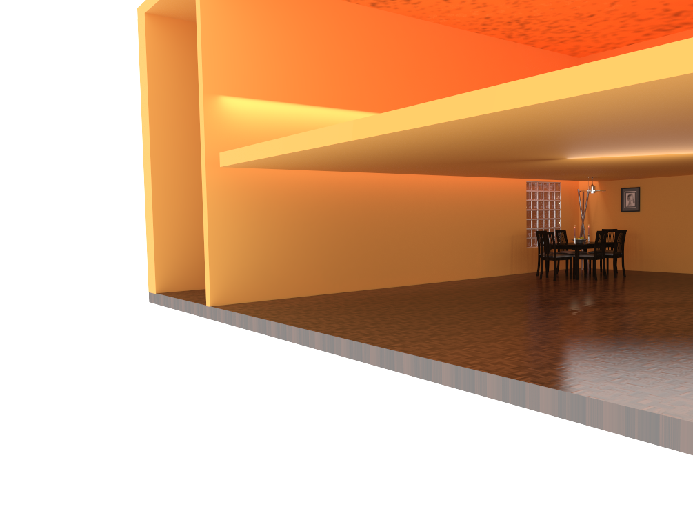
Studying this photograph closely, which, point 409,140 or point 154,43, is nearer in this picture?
point 409,140

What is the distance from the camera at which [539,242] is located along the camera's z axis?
10.8 metres

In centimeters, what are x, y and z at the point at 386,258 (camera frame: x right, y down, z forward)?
(62, -3, 941)

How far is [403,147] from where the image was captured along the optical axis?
18.7ft

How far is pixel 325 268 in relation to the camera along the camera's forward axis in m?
8.74

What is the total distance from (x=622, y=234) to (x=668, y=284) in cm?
147

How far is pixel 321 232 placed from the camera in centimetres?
868

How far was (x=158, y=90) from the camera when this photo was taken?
925cm

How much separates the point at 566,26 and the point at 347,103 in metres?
4.18

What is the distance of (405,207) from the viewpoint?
378 inches

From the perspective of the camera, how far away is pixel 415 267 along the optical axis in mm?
9773

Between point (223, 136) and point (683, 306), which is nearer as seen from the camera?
point (683, 306)

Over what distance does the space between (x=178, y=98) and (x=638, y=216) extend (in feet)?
27.7

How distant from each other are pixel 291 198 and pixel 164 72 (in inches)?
118

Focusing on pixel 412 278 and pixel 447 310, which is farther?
pixel 412 278

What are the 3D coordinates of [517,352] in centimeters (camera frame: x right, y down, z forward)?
(132, 71, 472)

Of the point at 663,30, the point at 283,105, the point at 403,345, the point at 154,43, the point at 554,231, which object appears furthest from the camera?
the point at 554,231

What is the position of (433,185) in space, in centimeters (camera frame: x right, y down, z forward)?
(141, -122, 994)

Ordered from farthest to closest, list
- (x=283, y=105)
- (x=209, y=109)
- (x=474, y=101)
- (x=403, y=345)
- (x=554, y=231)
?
(x=554, y=231), (x=283, y=105), (x=209, y=109), (x=403, y=345), (x=474, y=101)

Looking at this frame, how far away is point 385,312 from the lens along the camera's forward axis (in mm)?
6883

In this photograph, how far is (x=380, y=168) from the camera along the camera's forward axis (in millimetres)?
7977

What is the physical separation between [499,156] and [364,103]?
2.98 meters

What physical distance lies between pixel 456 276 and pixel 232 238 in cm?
420
